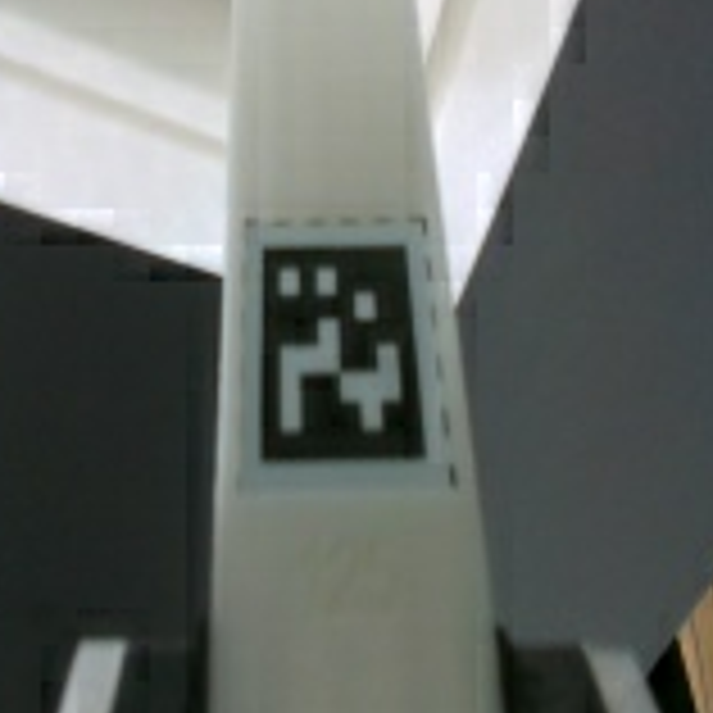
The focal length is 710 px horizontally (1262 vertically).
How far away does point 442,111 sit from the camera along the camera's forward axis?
159 millimetres

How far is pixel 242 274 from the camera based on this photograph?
8.4 cm

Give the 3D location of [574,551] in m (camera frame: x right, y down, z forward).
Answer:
(0.087, 0.044, 0.298)

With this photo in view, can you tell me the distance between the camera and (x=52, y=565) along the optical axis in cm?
27.0

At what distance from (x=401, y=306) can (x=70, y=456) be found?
0.192m

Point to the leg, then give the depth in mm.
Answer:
(342, 220), 88 mm

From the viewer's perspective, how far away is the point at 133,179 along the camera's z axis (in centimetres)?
16.1

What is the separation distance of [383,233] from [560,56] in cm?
12.4

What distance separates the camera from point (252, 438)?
0.251 feet

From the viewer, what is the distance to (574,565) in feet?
0.990

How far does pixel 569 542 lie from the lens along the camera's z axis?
29.4cm

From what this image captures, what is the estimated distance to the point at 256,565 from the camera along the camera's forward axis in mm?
72

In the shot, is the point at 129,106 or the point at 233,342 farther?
the point at 129,106

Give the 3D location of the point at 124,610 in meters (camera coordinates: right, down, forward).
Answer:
(-0.094, 0.058, 0.288)

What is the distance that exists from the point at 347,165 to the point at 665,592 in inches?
10.62

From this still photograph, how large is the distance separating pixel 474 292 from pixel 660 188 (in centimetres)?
5.6

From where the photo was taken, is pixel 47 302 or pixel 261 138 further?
pixel 47 302

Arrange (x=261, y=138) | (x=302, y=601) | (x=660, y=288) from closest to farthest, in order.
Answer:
(x=302, y=601)
(x=261, y=138)
(x=660, y=288)
